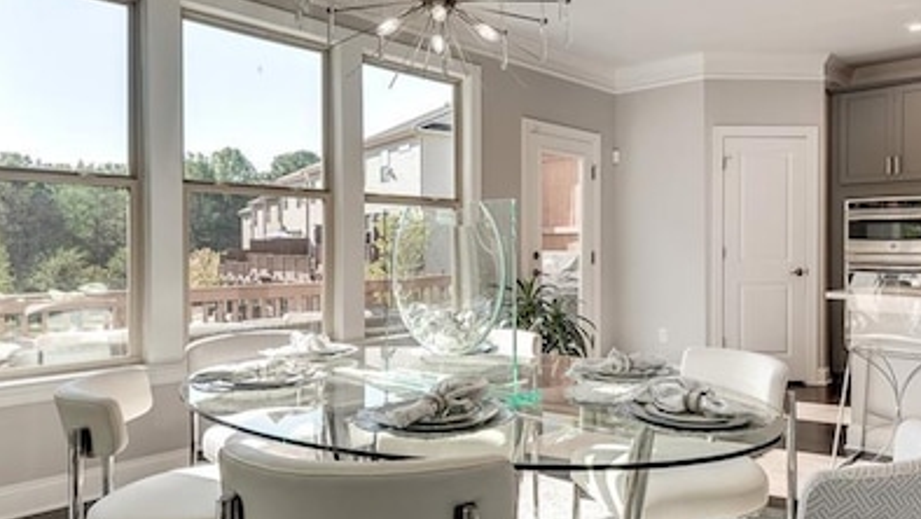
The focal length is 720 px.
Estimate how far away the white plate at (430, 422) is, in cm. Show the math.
Edges: (357, 421), (501, 416)
True size ≈ 34.5 cm
Apparent size = √((501 - 357)² + (421 - 416)²) = 144 px
Depth = focal length · true size / apparent size = 720 · 34.5 / 144 = 172.5 cm
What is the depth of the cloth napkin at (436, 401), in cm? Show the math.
Edges: (369, 410), (491, 402)
True size ≈ 29.6 cm
Apparent size = √((491 - 369)² + (410 - 402)²) = 122 px
Depth = focal length · true size / apparent size = 720 · 29.6 / 122 = 174.7 cm
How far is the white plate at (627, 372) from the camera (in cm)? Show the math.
Edges: (570, 371), (672, 371)
True size ≈ 32.1 cm
Apparent size = 672 - 570 = 102 px
Depth = focal length · true size / apparent size = 720 · 32.1 / 102 = 226.6 cm
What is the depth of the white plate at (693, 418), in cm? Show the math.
Edges: (629, 413), (758, 419)
True size ≈ 31.5 cm
Apparent size = √((758 - 629)² + (419 - 413)²) = 129 px
Depth = focal length · true size / apparent size = 720 · 31.5 / 129 = 175.8 cm
